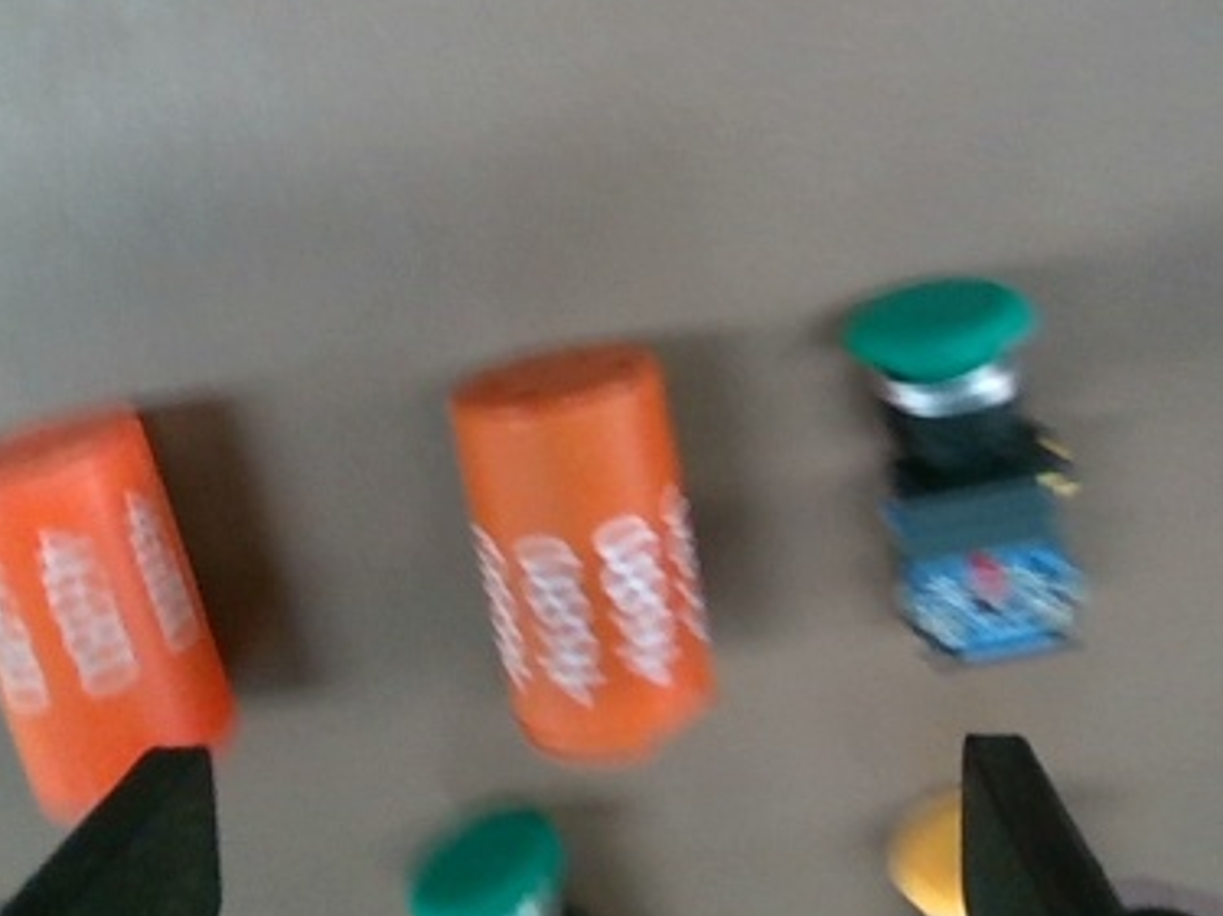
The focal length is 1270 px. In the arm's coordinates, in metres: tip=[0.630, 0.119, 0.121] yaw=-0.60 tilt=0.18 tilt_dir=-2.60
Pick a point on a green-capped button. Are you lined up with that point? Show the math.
Green-capped button: pixel (944, 327)
Spot straight below the gripper: (662, 469)
Gap right in the picture ≈ 0.058 m
Gap up in the picture ≈ 0.028 m
Picture right, in the arm's axes = (cos(yaw), sin(yaw)) = (cos(-0.60), sin(-0.60)) = (0.825, -0.565)
Picture up, in the arm's axes = (-sin(yaw), cos(yaw)) = (0.565, 0.825)
Move = gap right × picture right + gap up × picture up = 0.058 × (0.825, -0.565) + 0.028 × (0.565, 0.825) = (0.064, -0.010) m
New position = tip + move = (0.630, 0.119) + (0.064, -0.010) = (0.694, 0.109) m
Distance to move = √(0.064² + (-0.010)²) = 0.065 m
Lined up (within 0.02 m)? 0.065 ≥ 0.02, so no
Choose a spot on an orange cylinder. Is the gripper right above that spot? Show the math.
Orange cylinder: pixel (588, 568)
Spot straight below the gripper: (662, 469)
Gap right in the picture ≈ -0.014 m
Gap up in the picture ≈ -0.018 m
Picture right, in the arm's axes = (cos(yaw), sin(yaw)) = (cos(-0.60), sin(-0.60)) = (0.825, -0.565)
Picture up, in the arm's axes = (-sin(yaw), cos(yaw)) = (0.565, 0.825)
Move = gap right × picture right + gap up × picture up = -0.014 × (0.825, -0.565) + (-0.018) × (0.565, 0.825) = (-0.022, -0.007) m
New position = tip + move = (0.630, 0.119) + (-0.022, -0.007) = (0.608, 0.112) m
Distance to move = √((-0.022)² + (-0.007)²) = 0.023 m
Lined up (within 0.02 m)? 0.023 ≥ 0.02, so no
